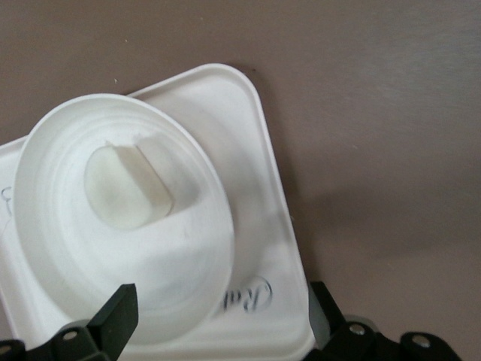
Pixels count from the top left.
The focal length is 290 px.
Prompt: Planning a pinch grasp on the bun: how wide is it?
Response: 2.2 inches

